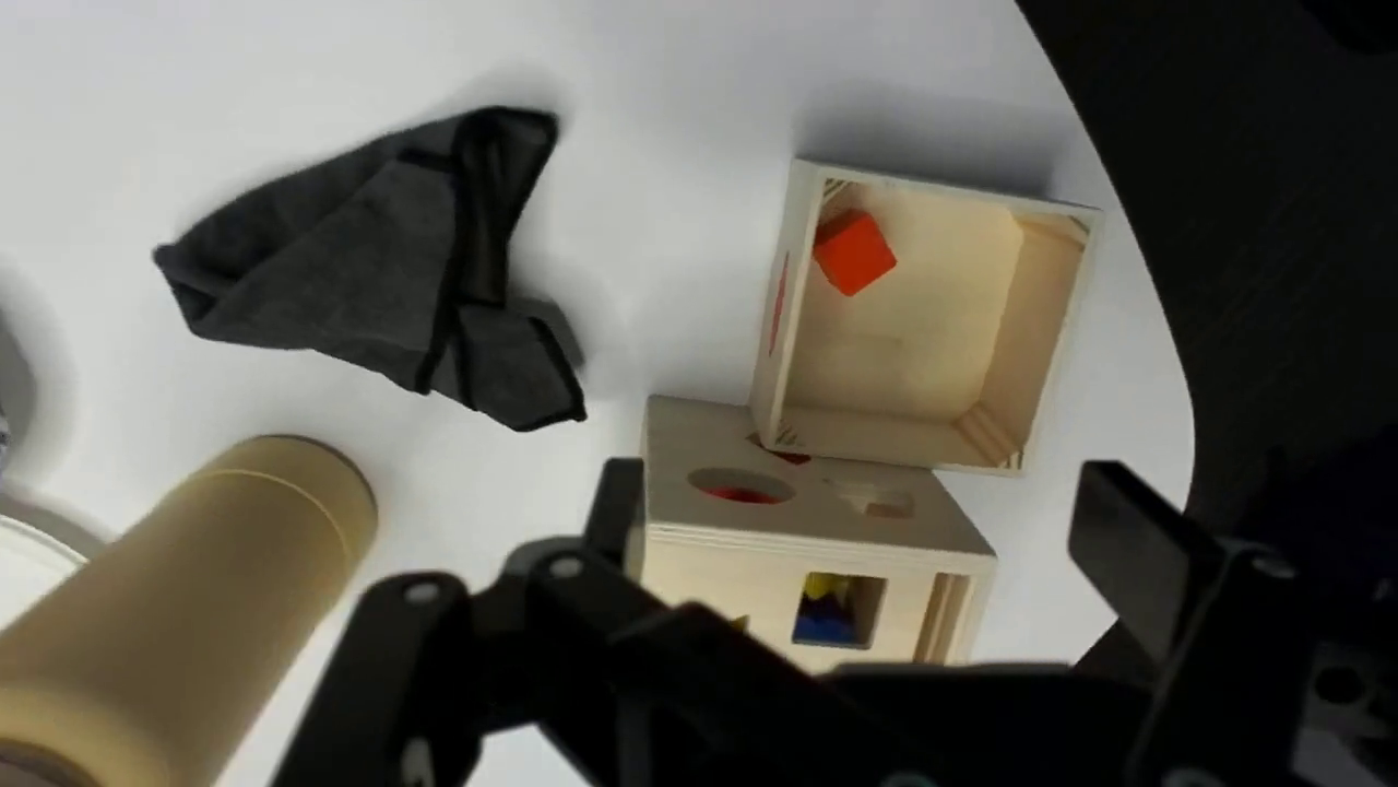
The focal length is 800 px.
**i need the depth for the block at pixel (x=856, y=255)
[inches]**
Its depth is about 15.3 in.

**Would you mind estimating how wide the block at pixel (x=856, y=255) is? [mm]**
roughly 34 mm

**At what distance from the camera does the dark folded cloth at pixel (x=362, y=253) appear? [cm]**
It's about 35.4 cm away.

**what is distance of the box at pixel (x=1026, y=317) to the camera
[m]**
About 0.409 m.

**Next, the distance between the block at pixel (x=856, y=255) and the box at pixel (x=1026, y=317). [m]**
Roughly 0.097 m in a straight line.

